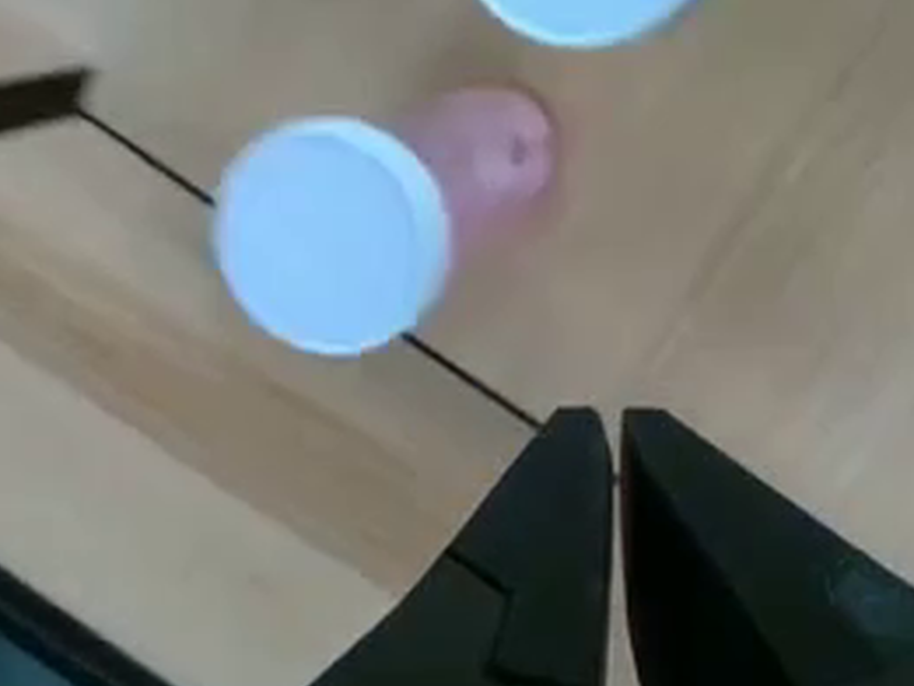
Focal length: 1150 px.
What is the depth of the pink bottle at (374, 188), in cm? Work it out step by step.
Real size ≈ 2.2 cm
Opposite edges: (311, 121), (450, 269)
Apparent size = √((450 - 311)² + (269 - 121)²) = 203 px
Depth = focal length · real size / apparent size = 1150 · 2.2 / 203 = 12.5 cm
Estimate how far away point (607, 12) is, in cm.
11.1
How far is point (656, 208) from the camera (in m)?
0.179
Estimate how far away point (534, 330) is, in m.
0.190
